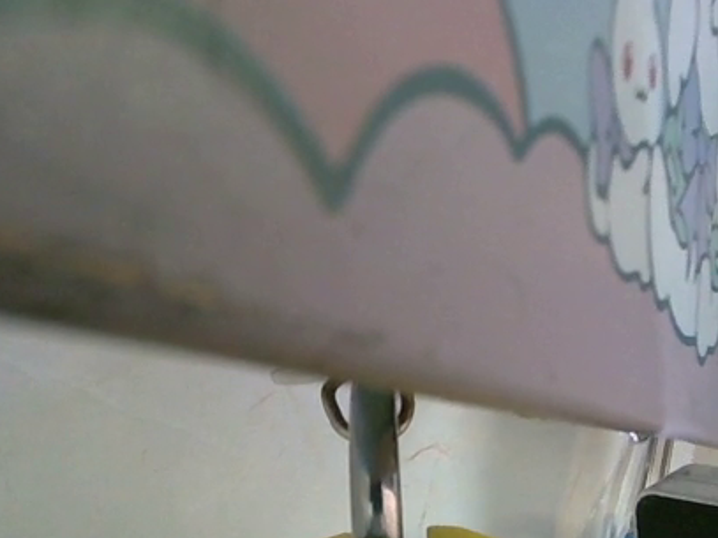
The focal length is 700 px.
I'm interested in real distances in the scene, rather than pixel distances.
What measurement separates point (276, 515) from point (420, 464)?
5.5 cm

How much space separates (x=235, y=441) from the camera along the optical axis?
123 millimetres

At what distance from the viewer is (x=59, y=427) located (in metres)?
0.10

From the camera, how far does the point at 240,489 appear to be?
0.12 meters

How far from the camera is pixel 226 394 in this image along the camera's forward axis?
12.1 cm

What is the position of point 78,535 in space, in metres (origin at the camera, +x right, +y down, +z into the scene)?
(-0.040, 0.038, 0.099)

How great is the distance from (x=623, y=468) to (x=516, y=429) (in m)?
0.17

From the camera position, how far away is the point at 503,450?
8.82 inches

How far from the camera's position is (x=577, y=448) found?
0.950 feet

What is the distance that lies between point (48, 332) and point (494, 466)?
16.1 centimetres

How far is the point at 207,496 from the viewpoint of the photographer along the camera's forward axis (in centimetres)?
11.9

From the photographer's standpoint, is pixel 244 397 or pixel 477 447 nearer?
pixel 244 397

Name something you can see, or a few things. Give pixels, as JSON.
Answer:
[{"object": "silver shackle", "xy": [376, 464]}, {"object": "blue cartoon tin", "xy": [351, 92]}]

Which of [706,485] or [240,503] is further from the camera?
[706,485]

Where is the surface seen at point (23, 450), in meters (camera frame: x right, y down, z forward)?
(-0.044, 0.024, 0.092)

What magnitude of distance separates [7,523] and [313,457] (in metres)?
0.06

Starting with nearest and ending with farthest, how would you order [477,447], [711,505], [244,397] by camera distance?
[244,397], [711,505], [477,447]

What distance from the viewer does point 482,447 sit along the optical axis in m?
0.21
